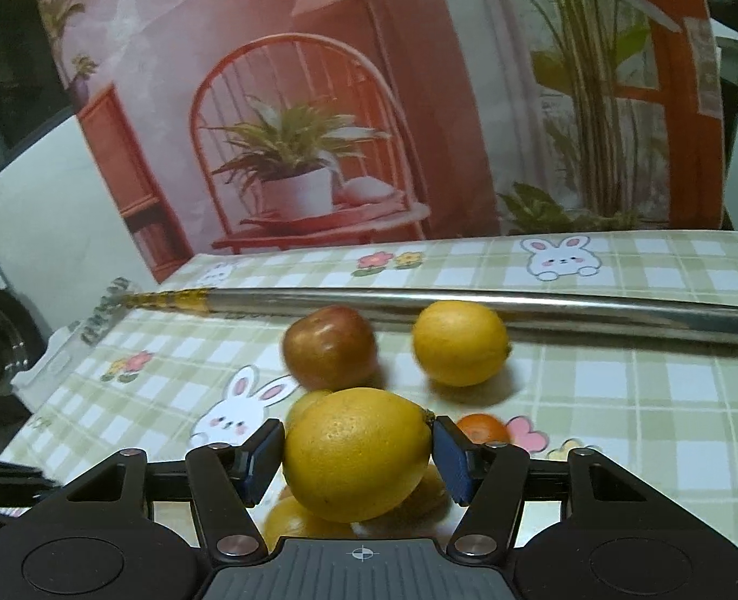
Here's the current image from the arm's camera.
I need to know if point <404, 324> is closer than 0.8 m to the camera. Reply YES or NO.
YES
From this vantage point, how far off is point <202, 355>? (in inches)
15.4
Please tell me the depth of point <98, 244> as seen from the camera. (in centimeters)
120.1
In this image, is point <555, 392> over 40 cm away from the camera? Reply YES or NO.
NO
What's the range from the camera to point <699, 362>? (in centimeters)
20.0
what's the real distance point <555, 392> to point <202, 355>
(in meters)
0.331
